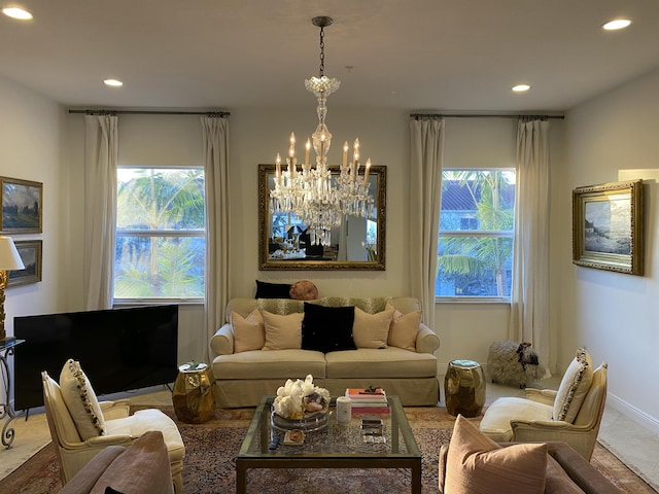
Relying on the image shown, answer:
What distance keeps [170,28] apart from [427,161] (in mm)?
2939

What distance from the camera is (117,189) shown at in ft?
16.7

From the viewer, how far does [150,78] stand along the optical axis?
4.00 m

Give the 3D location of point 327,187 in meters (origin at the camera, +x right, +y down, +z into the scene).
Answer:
(-0.01, -0.37, 2.95)

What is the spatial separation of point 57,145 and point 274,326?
2.93m

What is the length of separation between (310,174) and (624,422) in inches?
132

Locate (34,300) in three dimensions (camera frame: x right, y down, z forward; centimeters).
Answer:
(-282, 51, 448)

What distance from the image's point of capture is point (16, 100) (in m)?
4.15

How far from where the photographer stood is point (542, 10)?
2.72 m

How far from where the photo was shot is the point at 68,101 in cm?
475

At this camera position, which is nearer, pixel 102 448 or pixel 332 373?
pixel 102 448

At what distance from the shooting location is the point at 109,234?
16.2 feet

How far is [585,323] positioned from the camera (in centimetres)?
475

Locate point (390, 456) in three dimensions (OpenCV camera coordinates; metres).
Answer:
(0.33, 1.11, 2.49)

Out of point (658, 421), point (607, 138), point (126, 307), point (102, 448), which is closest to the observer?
point (102, 448)

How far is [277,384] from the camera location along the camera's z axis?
13.6 feet

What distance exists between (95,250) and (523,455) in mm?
4598

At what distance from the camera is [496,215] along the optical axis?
17.3 ft

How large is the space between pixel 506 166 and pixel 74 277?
4.84 m

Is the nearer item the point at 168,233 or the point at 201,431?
the point at 201,431

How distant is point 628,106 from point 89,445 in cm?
472

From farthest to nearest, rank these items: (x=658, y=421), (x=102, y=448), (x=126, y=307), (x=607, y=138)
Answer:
(x=126, y=307), (x=607, y=138), (x=658, y=421), (x=102, y=448)
